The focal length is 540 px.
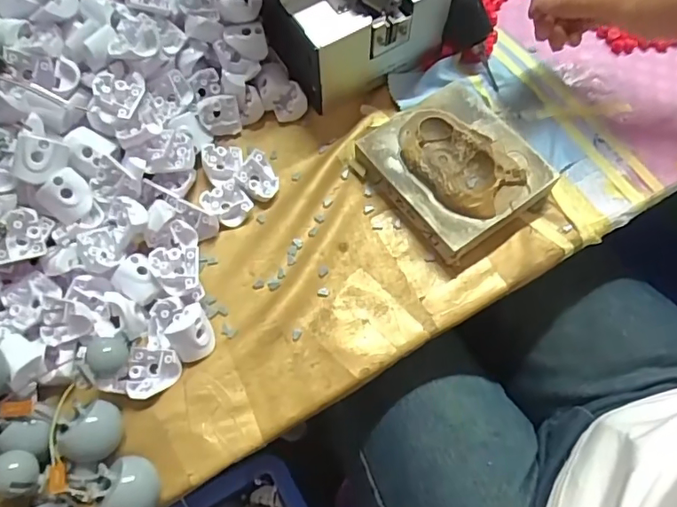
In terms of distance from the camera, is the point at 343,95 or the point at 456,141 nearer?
the point at 456,141

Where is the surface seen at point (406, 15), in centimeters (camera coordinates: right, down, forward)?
(5.2, -18.2, 40.8)

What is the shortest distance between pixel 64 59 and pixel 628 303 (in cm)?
48.8

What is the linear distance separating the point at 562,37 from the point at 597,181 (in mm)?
117

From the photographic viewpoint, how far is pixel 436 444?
15.19 inches

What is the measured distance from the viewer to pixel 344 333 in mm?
372

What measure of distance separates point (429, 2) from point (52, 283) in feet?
1.116

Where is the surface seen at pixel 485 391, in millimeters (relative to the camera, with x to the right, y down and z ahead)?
(118, 110, 430)

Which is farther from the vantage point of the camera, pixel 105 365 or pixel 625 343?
pixel 625 343

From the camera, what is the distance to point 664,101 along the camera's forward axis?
46.1cm

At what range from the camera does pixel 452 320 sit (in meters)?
0.377

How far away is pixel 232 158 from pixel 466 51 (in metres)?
0.221

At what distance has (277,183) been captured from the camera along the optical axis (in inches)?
16.39

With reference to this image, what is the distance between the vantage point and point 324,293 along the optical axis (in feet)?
1.258

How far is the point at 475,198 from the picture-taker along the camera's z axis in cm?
38.0

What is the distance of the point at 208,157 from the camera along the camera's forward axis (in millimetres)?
416

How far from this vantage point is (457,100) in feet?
1.391

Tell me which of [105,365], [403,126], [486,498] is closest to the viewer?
[105,365]

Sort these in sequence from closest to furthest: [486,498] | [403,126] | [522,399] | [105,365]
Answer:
[105,365] < [486,498] < [403,126] < [522,399]

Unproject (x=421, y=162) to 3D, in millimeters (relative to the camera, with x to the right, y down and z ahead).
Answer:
(61, -67, 392)

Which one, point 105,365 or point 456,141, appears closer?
point 105,365

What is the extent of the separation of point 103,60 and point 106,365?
0.230 metres

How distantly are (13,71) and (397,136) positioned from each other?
287 mm
